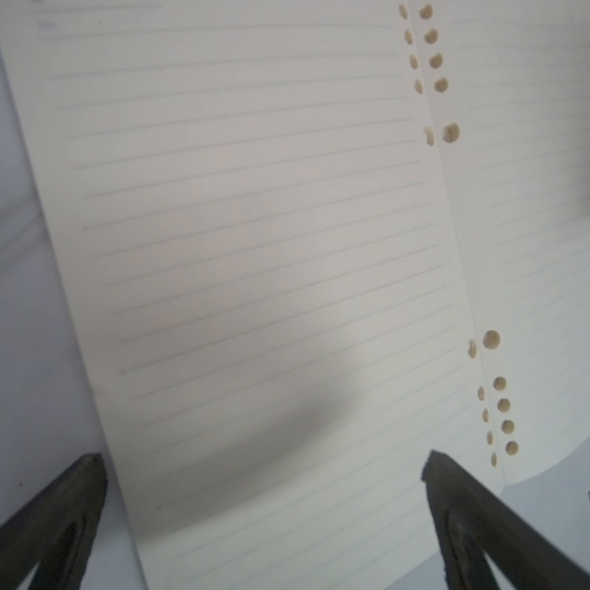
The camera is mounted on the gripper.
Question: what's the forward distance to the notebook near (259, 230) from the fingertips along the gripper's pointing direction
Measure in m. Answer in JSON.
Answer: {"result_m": 0.046}

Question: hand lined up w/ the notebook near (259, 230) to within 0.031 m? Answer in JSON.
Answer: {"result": false}

